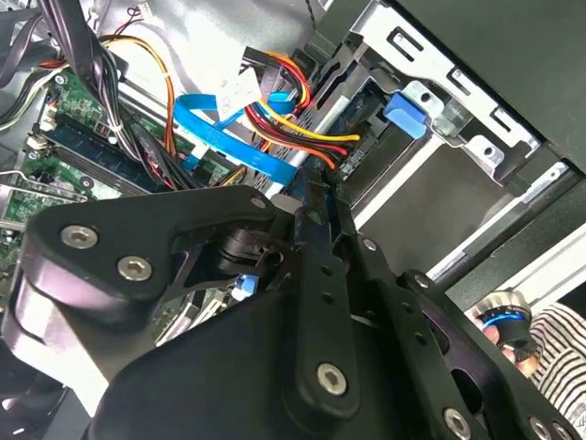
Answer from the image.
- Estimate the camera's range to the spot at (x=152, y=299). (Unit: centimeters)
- Approximately 6.8 centimeters
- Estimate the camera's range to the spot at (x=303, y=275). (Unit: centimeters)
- Approximately 8.4 centimeters
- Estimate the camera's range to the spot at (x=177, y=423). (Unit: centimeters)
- Approximately 5.3 centimeters
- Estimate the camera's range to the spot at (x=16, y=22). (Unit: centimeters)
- Approximately 18.8 centimeters
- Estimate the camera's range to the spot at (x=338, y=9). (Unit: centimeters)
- Approximately 11.2 centimeters
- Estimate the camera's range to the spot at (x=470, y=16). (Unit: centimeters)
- Approximately 10.8 centimeters
